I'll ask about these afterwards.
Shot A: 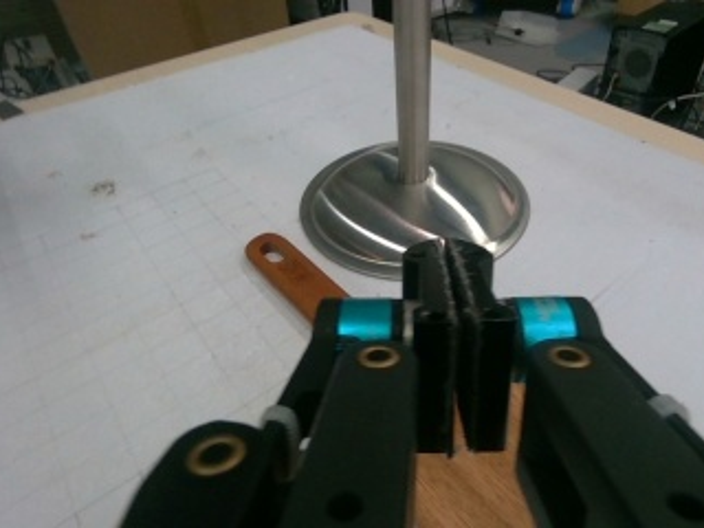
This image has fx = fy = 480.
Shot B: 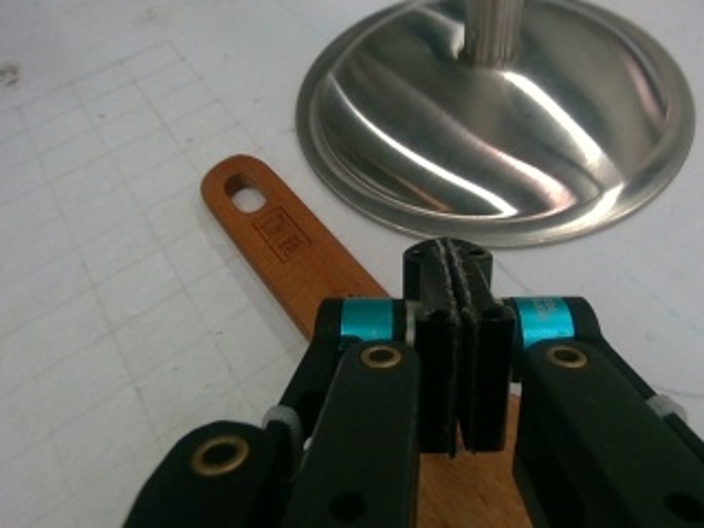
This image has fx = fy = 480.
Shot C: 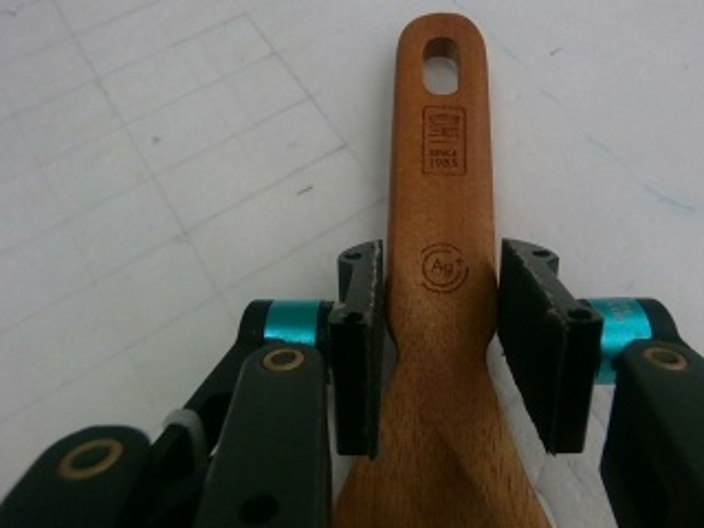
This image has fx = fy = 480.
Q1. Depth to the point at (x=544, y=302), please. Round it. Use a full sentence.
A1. From where the picture was taken, the point at (x=544, y=302) is about 3 inches away.

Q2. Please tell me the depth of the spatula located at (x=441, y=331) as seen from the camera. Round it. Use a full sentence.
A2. Relative to the camera, the spatula located at (x=441, y=331) sits at a depth of 3 inches.

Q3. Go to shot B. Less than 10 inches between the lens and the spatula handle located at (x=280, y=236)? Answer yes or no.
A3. yes

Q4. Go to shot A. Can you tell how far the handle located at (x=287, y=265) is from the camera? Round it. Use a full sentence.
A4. Along the camera's viewing axis, the handle located at (x=287, y=265) is 11 inches out.

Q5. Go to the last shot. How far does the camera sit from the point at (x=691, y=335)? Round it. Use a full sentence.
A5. The distance between the camera and the point at (x=691, y=335) comes out to 4 inches.

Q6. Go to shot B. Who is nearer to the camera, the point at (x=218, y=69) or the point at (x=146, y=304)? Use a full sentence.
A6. Looking at the point at (x=218, y=69) and the point at (x=146, y=304), what sits nearer the lens is the point at (x=146, y=304).

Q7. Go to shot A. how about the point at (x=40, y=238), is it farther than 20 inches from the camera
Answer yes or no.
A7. no

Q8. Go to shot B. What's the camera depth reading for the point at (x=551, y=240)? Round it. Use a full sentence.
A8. Measured from the camera, the point at (x=551, y=240) is 5 inches away.

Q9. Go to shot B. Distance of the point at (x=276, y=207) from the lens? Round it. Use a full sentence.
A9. The point at (x=276, y=207) is at a depth of 6 inches.

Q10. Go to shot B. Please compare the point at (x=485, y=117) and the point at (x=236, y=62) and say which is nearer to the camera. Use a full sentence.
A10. In the comparison between the point at (x=485, y=117) and the point at (x=236, y=62), the closer to the camera is the point at (x=485, y=117).

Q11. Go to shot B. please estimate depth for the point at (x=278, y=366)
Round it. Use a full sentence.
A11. The distance between the camera and the point at (x=278, y=366) comes out to 5 inches.

